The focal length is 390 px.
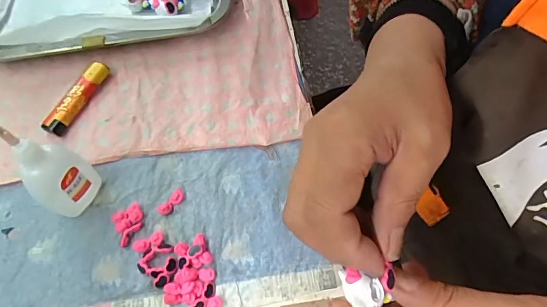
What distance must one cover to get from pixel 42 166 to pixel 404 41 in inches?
10.14

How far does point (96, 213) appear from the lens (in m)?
0.319

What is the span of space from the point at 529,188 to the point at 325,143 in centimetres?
13.7

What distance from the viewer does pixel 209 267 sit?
0.292 m

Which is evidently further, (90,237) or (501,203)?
(90,237)

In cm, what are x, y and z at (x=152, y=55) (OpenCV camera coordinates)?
(-12.0, -9.7, 38.6)

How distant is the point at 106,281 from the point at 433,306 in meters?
0.231

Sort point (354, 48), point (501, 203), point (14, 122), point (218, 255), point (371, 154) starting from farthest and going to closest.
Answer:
point (354, 48), point (14, 122), point (218, 255), point (501, 203), point (371, 154)

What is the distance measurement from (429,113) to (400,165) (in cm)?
3.1

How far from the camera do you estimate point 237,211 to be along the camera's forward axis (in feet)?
1.024

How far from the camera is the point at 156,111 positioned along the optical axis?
0.362 meters

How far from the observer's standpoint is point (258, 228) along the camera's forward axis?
1.003 ft

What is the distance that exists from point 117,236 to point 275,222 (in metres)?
0.127

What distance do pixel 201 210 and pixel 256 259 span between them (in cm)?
6.0

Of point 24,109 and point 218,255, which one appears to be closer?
point 218,255

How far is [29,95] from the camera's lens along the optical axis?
1.251 feet

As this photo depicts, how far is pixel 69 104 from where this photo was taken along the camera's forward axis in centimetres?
35.3

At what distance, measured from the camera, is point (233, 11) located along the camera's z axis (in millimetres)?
411

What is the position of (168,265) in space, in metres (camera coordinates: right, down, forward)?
(-0.079, 0.084, 0.291)

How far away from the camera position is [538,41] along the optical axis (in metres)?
0.213

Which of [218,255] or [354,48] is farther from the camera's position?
[354,48]

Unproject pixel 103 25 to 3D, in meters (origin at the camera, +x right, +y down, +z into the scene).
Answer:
(-0.164, -0.124, 0.375)

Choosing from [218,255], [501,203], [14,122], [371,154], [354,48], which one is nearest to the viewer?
[371,154]
